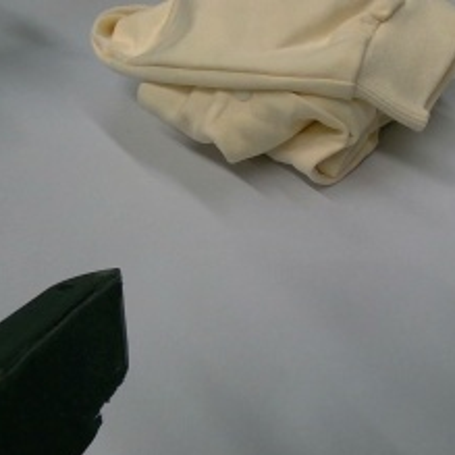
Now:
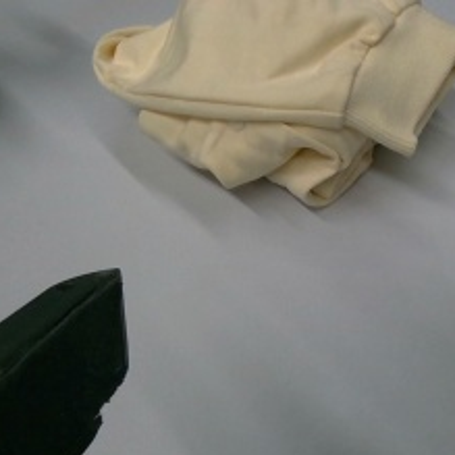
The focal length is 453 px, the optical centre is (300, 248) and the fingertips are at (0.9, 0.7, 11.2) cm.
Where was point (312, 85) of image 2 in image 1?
[322, 54]
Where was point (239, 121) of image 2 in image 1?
[246, 90]
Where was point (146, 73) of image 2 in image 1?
[147, 48]
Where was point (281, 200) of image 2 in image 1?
[285, 179]
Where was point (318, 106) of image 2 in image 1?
[329, 75]
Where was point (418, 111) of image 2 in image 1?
[429, 87]
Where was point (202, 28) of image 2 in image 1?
[208, 1]
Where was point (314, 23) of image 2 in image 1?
out of view
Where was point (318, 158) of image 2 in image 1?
[326, 133]
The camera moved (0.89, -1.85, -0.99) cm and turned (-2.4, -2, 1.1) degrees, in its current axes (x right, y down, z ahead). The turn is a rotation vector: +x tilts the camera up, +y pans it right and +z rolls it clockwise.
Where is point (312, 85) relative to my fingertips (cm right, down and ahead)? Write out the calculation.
Same point in image 1: (322, 54)
Lens distortion: small
Without the rotation = (322, 54) rotated by (2.4, 2, -1.1) degrees = (334, 30)
Disparity in y = 30 - 85 = -55 px
Pixels from centre = 30 - 248 = -218 px
Depth = (focal length * move down - pixels from centre * move ahead) / disparity = (453 * (-1.85) - (-218) * (-0.99)) / (-55) = (-838.05 - 215.82) / (-55) = -1053.87 / (-55) = 19.2 cm
Right of the camera = (x - centre x) * depth / focal length = (312 - 300) * 19.2 / 453 = 0.5 cm
Down from the camera = (y - centre y) * depth / focal length = (85 - 248) * 19.2 / 453 = -6.9 cm
Offset = (right, down, depth) - fingertips = (0.5, -6.9, 19.2) - (0.9, 0.7, 11.2) = (-0.4, -7.6, 8.0) cm
Is that point where the fingertips would close? no
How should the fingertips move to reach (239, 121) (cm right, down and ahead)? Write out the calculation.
Same point in image 1: (246, 90)
Lens distortion: small
Without the rotation = (246, 90) rotated by (2.4, 2, -1.1) degrees = (258, 70)
Disparity in y = 70 - 121 = -51 px
Pixels from centre = 70 - 248 = -178 px
Depth = (focal length * move down - pixels from centre * move ahead) / disparity = (453 * (-1.85) - (-178) * (-0.99)) / (-51) = (-838.05 - 176.22) / (-51) = -1014.27 / (-51) = 19.9 cm
Right of the camera = (x - centre x) * depth / focal length = (239 - 300) * 19.9 / 453 = -2.7 cm
Down from the camera = (y - centre y) * depth / focal length = (121 - 248) * 19.9 / 453 = -5.6 cm
Offset = (right, down, depth) - fingertips = (-2.7, -5.6, 19.9) - (0.9, 0.7, 11.2) = (-3.6, -6.3, 8.7) cm
Is that point where the fingertips would close? no
